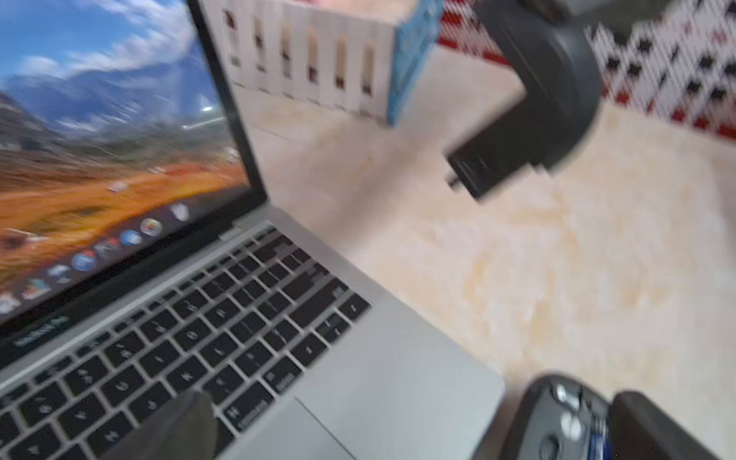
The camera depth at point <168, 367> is twenty-four centimetres.
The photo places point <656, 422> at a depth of eight centimetres.
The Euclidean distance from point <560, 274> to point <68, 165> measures thirty-three centimetres.
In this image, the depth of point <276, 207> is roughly thirty-three centimetres.
